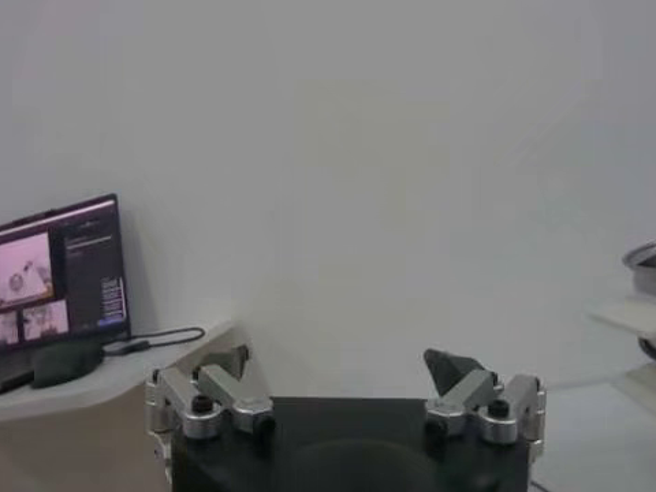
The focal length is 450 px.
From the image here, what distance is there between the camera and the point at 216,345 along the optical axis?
0.80m

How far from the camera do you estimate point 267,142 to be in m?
0.77

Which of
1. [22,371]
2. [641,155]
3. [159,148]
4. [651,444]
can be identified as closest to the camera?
[651,444]

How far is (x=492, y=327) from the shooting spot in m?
0.70

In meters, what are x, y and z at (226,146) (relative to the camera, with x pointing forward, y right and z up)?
(0.784, -0.178, 0.173)

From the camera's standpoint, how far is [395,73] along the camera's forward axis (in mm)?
718

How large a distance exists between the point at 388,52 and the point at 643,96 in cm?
37.3

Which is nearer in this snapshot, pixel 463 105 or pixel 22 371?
pixel 22 371

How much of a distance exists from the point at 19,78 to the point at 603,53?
1.03 meters

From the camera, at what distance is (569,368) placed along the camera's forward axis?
0.67m

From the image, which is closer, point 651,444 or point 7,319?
point 651,444

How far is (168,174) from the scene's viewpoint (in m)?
0.81

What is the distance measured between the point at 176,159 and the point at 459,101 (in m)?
0.49

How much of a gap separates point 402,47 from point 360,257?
34.2 cm

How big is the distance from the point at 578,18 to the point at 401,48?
0.26 m

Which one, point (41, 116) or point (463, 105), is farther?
point (41, 116)

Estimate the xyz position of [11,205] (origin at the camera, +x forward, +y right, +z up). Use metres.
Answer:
(0.883, -0.635, 0.081)

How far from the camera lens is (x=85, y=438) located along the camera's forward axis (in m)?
0.86

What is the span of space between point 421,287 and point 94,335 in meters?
0.57

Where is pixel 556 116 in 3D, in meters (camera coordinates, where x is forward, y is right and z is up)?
(0.669, 0.340, 0.191)

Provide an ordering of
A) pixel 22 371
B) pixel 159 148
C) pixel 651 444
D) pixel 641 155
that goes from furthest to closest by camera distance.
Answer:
pixel 159 148
pixel 641 155
pixel 22 371
pixel 651 444

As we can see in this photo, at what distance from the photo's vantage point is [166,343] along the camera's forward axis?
0.62 m

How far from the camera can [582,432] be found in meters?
0.55
